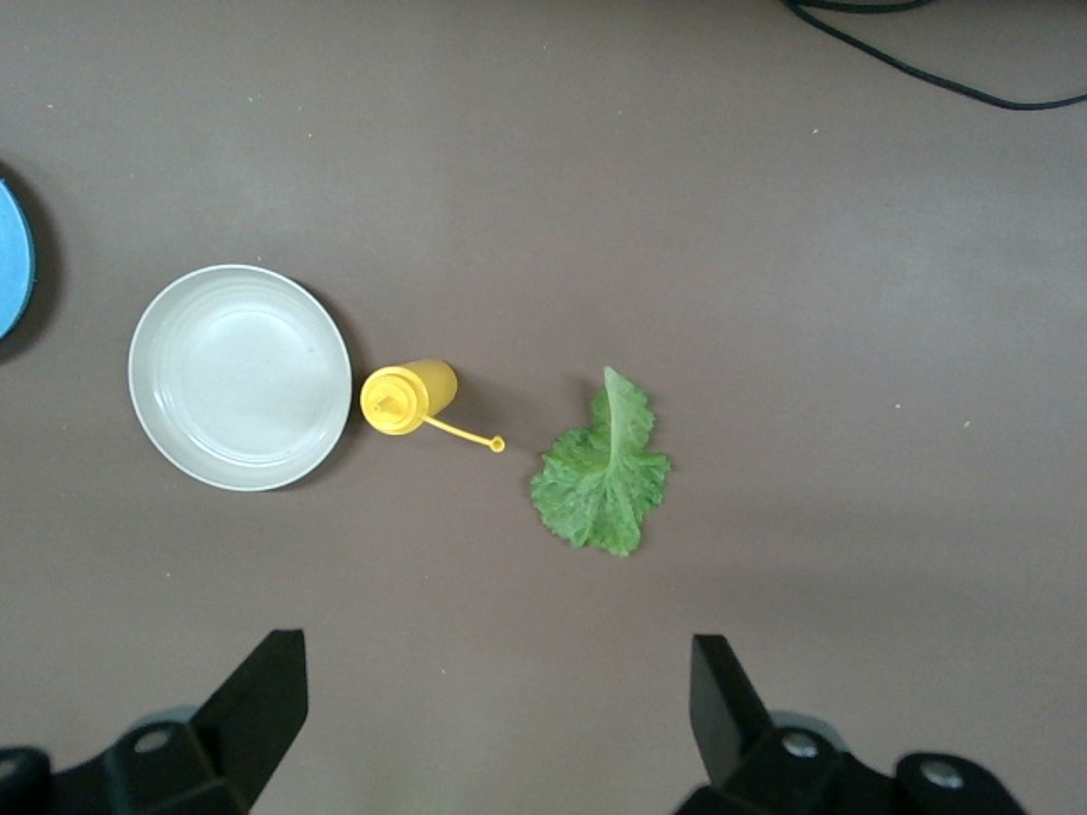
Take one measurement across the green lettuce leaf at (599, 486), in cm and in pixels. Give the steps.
Physical span ≈ 13.9 cm
Edges: (563, 537), (653, 413)
Span in pixels = √((653 - 563)² + (537 - 413)²) = 153 px
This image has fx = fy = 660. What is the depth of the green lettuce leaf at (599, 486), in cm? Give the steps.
Depth = focal length · physical span / span in pixels = 660 · 13.9 / 153 = 60.0 cm
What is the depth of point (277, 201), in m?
0.572
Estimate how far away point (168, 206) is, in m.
0.575
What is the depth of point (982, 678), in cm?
61.6
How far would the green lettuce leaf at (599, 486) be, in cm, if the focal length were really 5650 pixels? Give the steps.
Depth = focal length · physical span / span in pixels = 5650 · 13.9 / 153 = 513.3 cm
